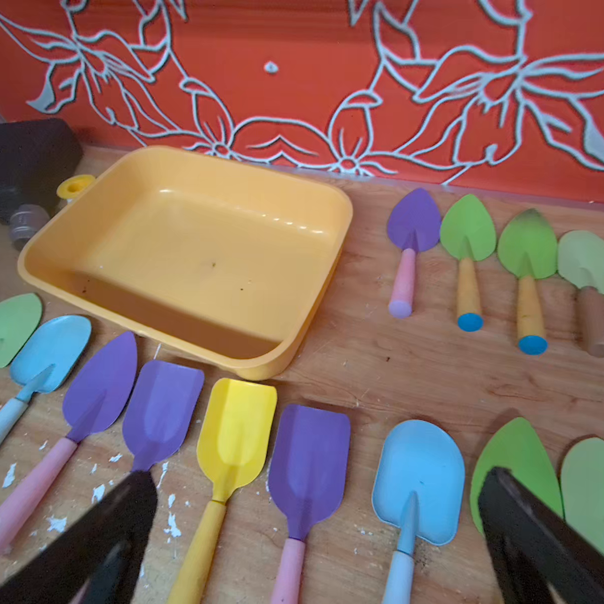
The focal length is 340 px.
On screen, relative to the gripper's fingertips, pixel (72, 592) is lower.
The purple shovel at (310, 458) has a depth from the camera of 31.4 centimeters.
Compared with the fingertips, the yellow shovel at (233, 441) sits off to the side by 8.5 centimeters left.
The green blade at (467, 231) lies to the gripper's right.
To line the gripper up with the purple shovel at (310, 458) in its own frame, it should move 0.9 centimeters left and 17.9 centimeters down.
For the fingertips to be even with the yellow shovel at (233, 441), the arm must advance 17.3 centimeters.
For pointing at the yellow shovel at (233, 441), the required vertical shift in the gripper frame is down.
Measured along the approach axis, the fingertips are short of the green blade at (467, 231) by 39.0 centimeters.
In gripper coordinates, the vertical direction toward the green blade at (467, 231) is down.
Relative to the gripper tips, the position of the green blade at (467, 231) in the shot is higher.
